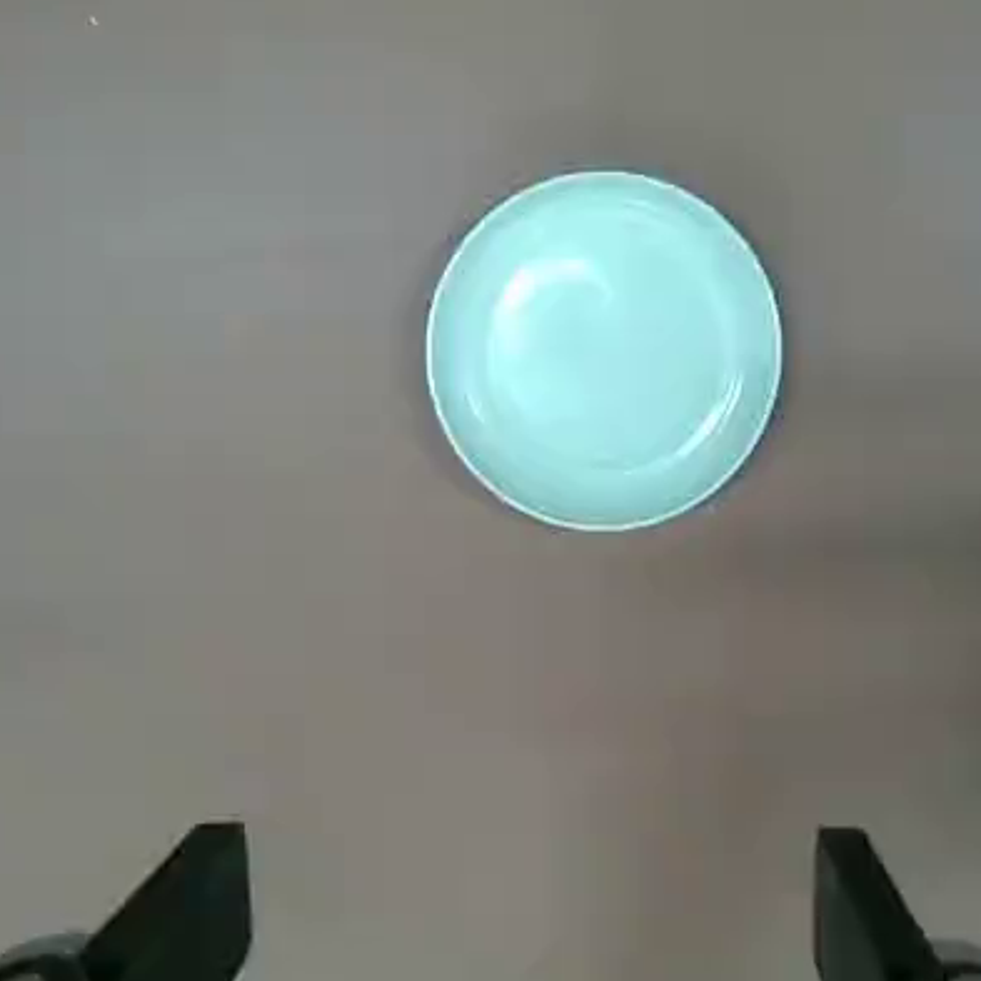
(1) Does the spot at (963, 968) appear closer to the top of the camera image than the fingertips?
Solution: no
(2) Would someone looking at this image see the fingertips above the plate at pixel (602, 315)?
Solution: no
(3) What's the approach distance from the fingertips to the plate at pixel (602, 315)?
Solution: 41.7 cm
